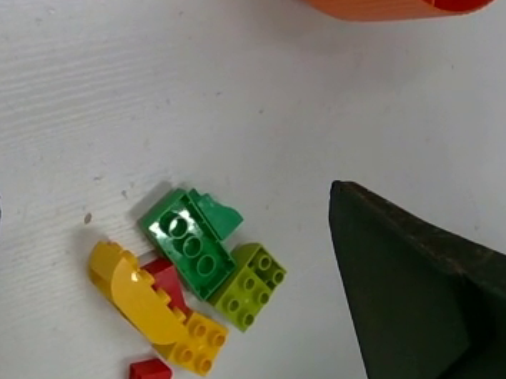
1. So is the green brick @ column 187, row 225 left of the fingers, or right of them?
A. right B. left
A. right
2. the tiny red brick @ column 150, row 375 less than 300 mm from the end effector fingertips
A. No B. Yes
B. Yes
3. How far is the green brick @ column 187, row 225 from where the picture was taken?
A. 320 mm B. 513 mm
A. 320 mm
